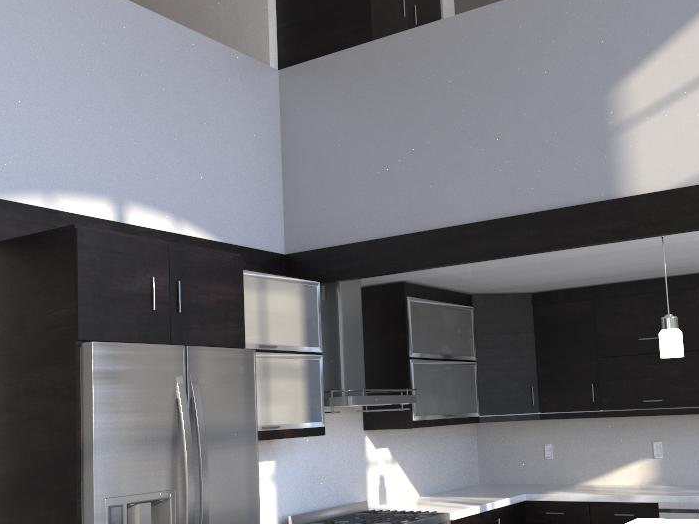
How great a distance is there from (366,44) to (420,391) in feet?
6.90

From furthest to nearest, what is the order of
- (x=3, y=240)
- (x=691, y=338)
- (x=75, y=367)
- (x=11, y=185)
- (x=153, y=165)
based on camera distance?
(x=691, y=338), (x=153, y=165), (x=11, y=185), (x=3, y=240), (x=75, y=367)

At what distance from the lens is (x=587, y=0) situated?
4.23m

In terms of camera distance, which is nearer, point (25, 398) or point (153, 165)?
point (25, 398)

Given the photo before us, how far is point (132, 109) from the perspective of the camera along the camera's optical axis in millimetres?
4298

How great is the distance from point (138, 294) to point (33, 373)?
0.47 metres

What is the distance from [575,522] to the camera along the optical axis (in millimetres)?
5615

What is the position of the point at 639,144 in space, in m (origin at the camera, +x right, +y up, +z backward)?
(1.31, 0.53, -4.00)

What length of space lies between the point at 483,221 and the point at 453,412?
187 cm

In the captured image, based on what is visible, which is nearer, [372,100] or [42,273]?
[42,273]

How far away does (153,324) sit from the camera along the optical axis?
3.39 m

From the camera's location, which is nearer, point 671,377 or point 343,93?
point 343,93

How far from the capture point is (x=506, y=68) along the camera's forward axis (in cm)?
443

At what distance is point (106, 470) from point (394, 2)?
3320 millimetres

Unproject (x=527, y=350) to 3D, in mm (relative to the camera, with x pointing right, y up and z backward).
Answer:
(1271, -631, -6263)

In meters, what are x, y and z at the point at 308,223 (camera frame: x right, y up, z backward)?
(-0.23, 0.22, -5.04)

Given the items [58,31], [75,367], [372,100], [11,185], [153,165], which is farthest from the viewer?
[372,100]

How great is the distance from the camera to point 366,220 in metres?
4.81

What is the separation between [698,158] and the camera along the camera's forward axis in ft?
12.6

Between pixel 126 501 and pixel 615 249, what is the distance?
9.43ft

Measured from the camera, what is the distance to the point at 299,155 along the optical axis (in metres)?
5.13

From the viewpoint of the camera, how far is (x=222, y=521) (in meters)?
3.45

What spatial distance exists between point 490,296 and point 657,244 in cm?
182
